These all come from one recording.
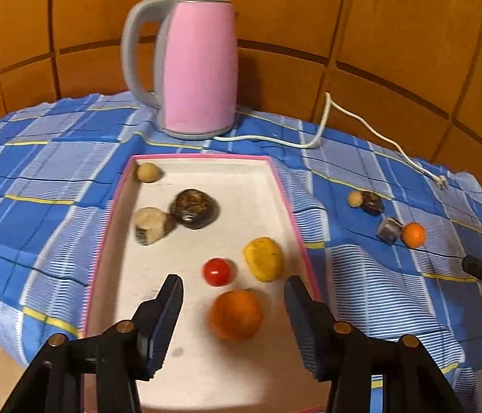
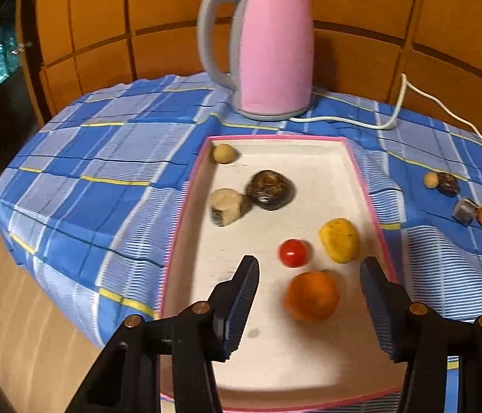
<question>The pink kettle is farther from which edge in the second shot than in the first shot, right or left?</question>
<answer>Left.</answer>
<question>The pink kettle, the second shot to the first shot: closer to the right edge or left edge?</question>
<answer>Left edge.</answer>
